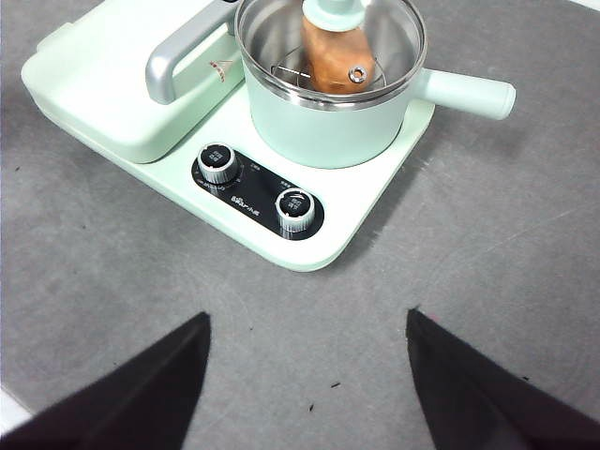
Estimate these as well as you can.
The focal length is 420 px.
With the gripper as reference, the potato located at (337, 56) sits to the right.
The gripper's remaining advance to be level with the potato located at (337, 56) is 11 in.
To line the gripper up with the potato located at (337, 56) in its own frame, it must move 3 in up.
